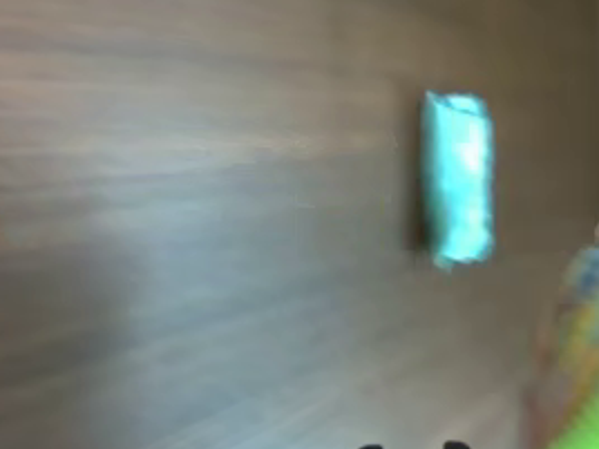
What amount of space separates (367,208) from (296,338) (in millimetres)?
103

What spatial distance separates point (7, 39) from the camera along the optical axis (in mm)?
300

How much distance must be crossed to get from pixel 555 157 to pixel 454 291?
0.250 m

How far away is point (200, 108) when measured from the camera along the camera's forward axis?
1.217 feet

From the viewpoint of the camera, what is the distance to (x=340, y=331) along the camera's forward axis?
454mm

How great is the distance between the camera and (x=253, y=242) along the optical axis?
15.66 inches

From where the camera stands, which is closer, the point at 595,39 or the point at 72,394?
the point at 72,394

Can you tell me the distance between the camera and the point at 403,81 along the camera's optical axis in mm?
509

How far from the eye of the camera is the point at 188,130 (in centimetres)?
36.6

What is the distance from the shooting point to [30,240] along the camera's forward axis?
1.005 feet

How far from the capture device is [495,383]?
61.2 cm

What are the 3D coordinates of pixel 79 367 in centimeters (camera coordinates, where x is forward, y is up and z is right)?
(32.1, -6.0, -9.0)

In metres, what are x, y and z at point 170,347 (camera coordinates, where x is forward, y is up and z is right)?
(0.357, -0.058, -0.059)

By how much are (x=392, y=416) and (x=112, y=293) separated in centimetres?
23.9

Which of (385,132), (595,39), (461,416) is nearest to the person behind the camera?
(385,132)

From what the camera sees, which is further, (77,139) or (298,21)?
(298,21)

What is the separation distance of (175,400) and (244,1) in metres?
0.208

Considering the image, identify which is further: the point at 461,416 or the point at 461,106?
the point at 461,416

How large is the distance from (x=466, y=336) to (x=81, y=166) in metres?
0.356

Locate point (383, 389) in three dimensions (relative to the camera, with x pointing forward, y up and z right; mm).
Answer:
(487, -112, 57)

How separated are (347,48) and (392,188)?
100mm

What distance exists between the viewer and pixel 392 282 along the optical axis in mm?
497

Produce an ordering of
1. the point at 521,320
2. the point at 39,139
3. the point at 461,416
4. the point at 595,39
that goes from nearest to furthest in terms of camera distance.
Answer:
the point at 39,139 → the point at 461,416 → the point at 521,320 → the point at 595,39
